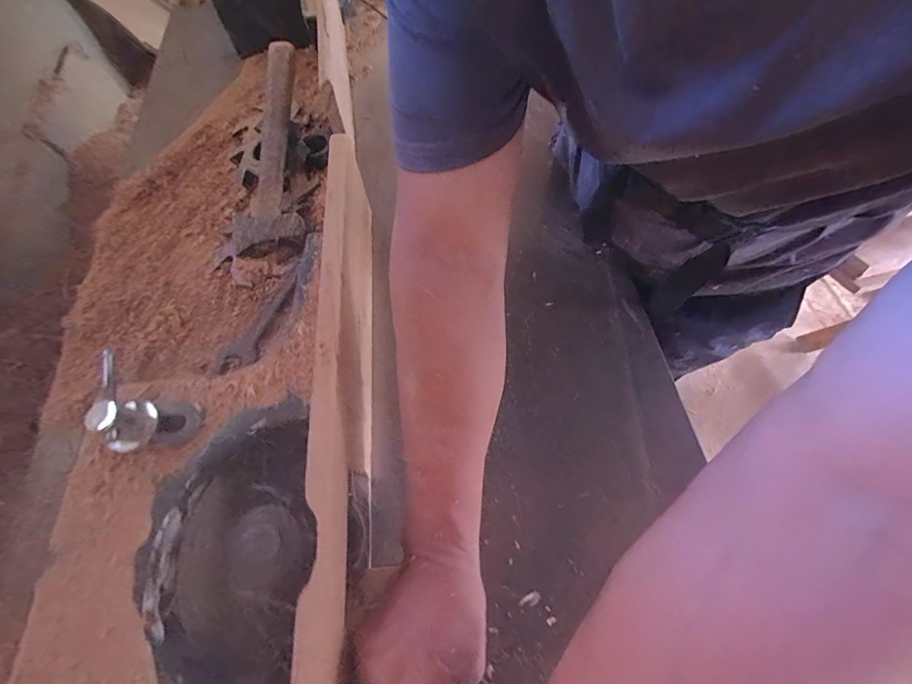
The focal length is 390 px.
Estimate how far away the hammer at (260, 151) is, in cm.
51.6
